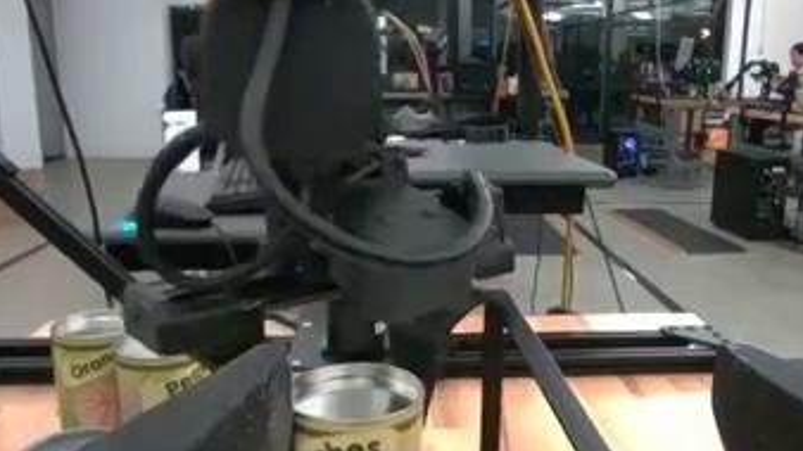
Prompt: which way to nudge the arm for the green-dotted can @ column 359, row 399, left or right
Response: Going by the photo, left.

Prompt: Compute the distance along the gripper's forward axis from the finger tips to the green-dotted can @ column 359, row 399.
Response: 21.1 centimetres or so.

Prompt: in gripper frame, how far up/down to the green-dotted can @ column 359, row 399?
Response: Go 13.9 centimetres down.

